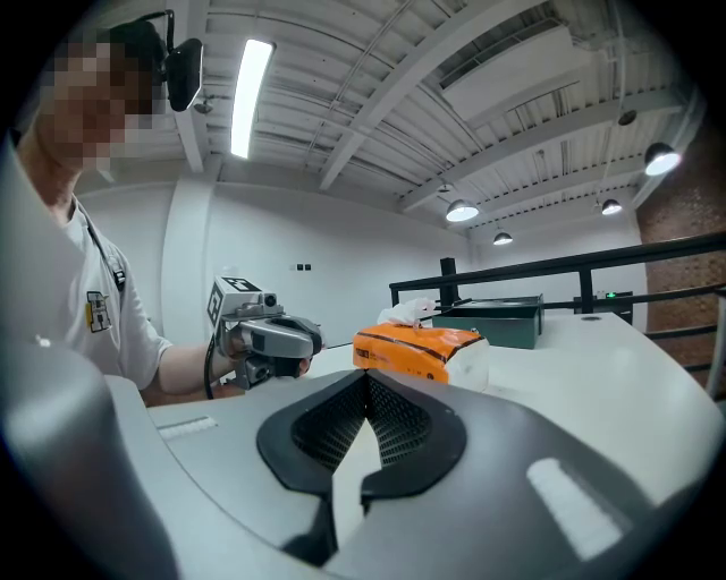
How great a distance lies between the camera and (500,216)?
13.325 feet

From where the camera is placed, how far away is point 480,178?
266.2 cm

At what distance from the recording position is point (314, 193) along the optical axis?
8.536 ft

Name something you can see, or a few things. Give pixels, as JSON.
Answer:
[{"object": "pack", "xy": [420, 346]}]

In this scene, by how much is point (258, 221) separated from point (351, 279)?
1704 millimetres

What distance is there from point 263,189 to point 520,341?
10.210 ft

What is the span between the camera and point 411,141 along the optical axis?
199.8 cm

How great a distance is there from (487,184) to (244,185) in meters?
4.490

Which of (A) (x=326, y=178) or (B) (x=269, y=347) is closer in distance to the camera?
(B) (x=269, y=347)

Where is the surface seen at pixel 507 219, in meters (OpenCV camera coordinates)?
(4.283, -2.059, 4.042)

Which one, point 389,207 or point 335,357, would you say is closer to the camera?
point 335,357

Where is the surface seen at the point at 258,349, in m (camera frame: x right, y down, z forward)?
(-0.121, 0.070, 0.170)

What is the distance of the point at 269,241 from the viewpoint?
88.29 inches

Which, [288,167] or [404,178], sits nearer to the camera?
[288,167]

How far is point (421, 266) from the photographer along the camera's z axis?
3.780 metres

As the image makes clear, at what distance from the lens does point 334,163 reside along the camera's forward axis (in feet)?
6.718

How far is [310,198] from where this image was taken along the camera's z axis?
256.2 cm

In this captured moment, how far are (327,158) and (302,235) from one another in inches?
50.84
